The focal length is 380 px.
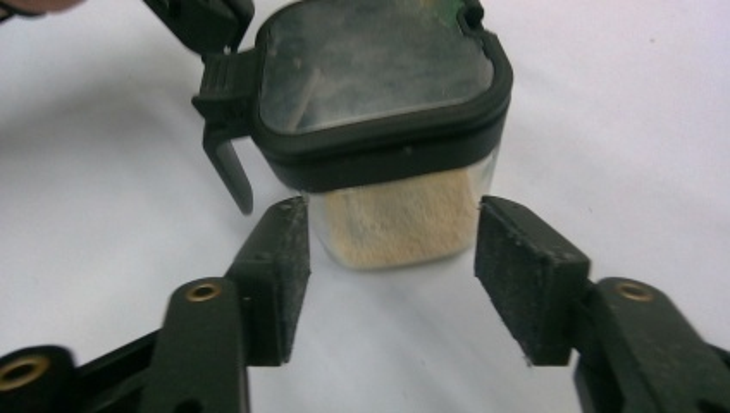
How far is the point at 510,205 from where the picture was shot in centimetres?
9.7

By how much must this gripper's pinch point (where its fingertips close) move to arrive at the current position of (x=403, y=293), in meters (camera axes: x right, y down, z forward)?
(0.008, 0.031, 0.049)

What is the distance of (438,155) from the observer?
10.2 centimetres

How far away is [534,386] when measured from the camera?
13.4cm

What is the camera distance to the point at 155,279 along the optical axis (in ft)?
0.616

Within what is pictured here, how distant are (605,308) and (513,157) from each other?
13.4 centimetres

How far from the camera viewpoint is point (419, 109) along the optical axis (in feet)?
0.326

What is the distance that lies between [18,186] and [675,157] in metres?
0.379

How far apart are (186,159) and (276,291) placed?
7.50 inches

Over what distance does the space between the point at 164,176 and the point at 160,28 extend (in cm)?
17.3

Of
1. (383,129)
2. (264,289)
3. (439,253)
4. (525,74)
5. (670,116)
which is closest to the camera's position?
(264,289)

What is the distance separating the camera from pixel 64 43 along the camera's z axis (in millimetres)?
331

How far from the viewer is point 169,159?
232 millimetres

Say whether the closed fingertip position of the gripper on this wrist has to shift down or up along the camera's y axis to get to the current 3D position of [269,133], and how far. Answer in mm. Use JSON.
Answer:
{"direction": "up", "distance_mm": 27}

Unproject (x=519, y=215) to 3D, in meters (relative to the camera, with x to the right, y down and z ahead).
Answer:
(0.038, 0.002, 0.091)

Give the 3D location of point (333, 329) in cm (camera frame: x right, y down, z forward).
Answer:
(-1.3, 5.2, 15.9)

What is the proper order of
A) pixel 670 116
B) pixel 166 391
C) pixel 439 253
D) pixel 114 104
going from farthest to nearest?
pixel 114 104 > pixel 670 116 > pixel 439 253 > pixel 166 391

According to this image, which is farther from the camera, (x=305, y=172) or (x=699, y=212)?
(x=699, y=212)

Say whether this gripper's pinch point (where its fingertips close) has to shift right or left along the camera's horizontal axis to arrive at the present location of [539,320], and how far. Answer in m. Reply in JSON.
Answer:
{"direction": "right", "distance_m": 0.026}

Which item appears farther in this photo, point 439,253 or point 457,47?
point 439,253

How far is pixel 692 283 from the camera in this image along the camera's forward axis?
143 mm

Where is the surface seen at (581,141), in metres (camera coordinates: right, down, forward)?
(0.108, -0.032, 0.186)

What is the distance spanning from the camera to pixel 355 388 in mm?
145

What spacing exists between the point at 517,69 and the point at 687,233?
122 mm

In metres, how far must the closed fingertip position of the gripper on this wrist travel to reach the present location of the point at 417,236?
0.047

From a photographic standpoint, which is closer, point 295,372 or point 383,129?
point 383,129

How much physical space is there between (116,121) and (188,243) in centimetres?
13.3
